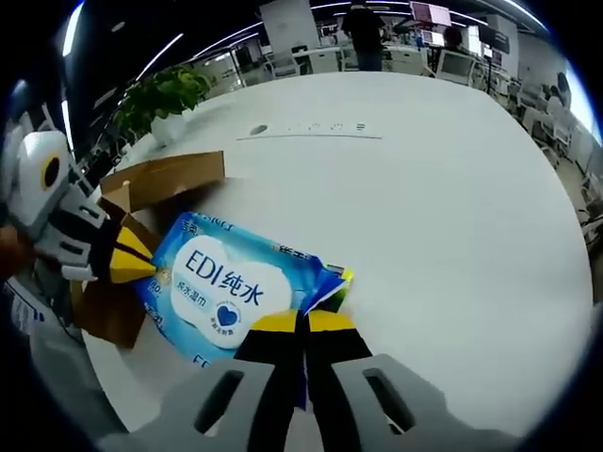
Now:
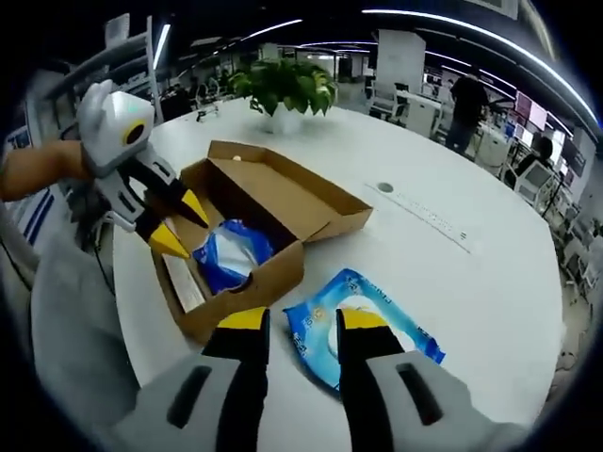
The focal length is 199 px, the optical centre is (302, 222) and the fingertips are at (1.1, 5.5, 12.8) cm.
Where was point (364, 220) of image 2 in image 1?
[221, 168]
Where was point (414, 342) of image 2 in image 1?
[282, 271]
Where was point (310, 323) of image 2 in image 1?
[158, 289]
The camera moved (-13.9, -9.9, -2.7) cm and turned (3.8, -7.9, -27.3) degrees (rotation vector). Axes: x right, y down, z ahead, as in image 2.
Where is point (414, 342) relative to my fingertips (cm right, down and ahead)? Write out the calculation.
Match in image 1: (282, 271)
Lens distortion: too large to triangulate
Estimated depth ≈ 16.4 cm
Right of the camera ≈ 12.3 cm
Down from the camera ≈ 13.2 cm
From the fingertips = (right, down, depth) − fingertips = (12.3, 13.2, 16.4) − (1.1, 5.5, 12.8) = (11.2, 7.7, 3.6) cm
Between the fingers? no
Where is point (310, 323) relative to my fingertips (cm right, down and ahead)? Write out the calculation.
Match in image 1: (158, 289)
Lens distortion: too large to triangulate
Estimated depth ≈ 19.1 cm
Right of the camera ≈ 0.9 cm
Down from the camera ≈ 10.7 cm
From the fingertips = (right, down, depth) − fingertips = (0.9, 10.7, 19.1) − (1.1, 5.5, 12.8) = (-0.2, 5.2, 6.3) cm
Between the fingers? no
